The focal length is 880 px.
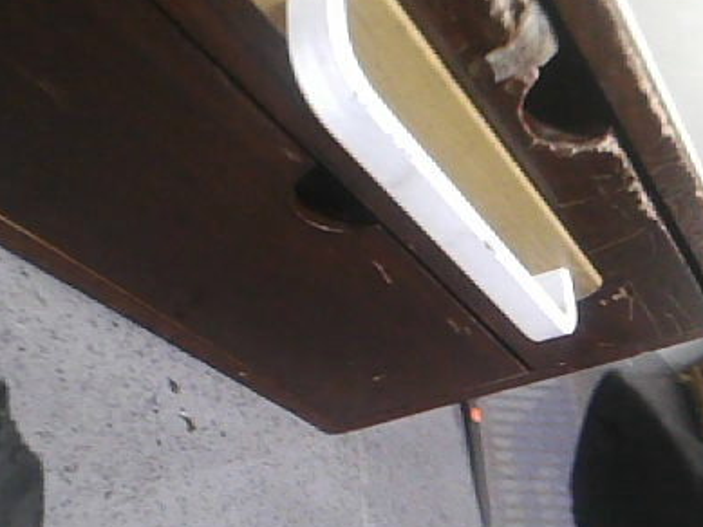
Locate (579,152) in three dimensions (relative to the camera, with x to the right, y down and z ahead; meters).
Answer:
(0.069, -0.034, 0.273)

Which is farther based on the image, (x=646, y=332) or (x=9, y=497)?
(x=646, y=332)

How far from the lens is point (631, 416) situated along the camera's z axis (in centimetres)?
9.9

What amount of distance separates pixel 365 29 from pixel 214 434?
207 mm

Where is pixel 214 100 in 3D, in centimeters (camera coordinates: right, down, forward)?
(-3.8, -4.6, 24.6)

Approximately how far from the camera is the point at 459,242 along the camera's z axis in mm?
250

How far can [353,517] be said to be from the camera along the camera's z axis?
44.4 cm

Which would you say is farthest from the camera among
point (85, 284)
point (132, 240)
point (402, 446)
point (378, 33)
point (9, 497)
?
point (402, 446)

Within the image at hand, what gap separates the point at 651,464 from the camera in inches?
3.66

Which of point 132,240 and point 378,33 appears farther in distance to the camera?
point 132,240

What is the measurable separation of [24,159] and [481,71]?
13.7 centimetres

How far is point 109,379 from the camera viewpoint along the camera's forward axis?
0.328 metres

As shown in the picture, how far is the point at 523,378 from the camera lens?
1.309 feet

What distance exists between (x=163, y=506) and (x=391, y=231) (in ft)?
0.442

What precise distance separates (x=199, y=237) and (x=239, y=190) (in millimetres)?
30

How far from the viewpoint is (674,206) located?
0.299 m

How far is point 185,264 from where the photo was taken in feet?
1.033

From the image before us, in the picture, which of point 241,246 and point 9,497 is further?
point 241,246

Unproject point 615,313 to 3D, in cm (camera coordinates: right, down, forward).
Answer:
(10.3, 1.9, 35.3)

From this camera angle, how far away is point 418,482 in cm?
51.8

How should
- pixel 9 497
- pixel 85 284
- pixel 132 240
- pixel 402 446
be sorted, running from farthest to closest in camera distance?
pixel 402 446
pixel 85 284
pixel 132 240
pixel 9 497

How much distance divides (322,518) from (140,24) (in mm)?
271

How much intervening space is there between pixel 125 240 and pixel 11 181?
44 mm
